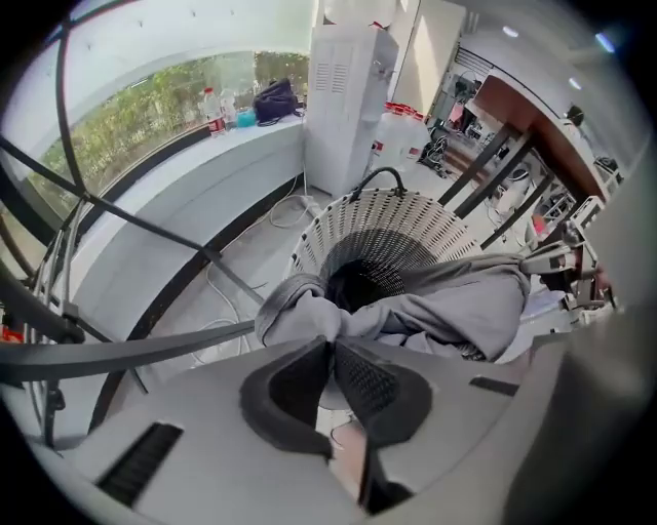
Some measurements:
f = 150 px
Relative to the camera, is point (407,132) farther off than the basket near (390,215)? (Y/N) Y
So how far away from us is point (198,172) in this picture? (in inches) 14.3 inches, roughly.
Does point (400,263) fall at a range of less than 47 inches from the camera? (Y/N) Y
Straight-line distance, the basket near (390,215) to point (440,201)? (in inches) Roughly 26.1 inches.
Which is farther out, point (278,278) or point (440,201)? Point (440,201) lies farther out.
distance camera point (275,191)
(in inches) I'd estimate 29.7 inches.
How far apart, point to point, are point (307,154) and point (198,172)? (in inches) ~22.4 inches
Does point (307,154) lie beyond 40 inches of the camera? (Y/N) N
